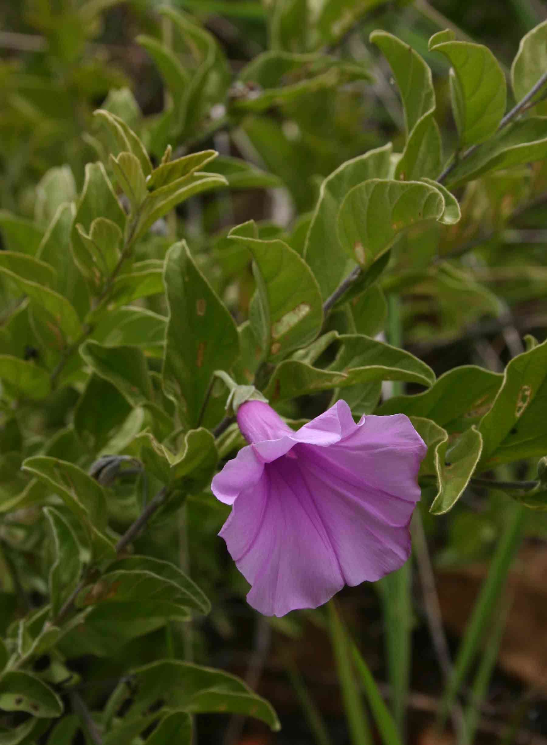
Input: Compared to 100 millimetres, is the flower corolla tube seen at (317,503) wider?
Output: no
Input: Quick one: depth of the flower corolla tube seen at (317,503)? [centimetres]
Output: 31.0 centimetres
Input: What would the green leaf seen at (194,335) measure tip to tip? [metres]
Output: 0.051 metres
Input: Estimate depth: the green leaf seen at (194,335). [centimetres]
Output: 32.7 centimetres
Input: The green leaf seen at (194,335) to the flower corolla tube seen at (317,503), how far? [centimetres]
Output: 6.0 centimetres
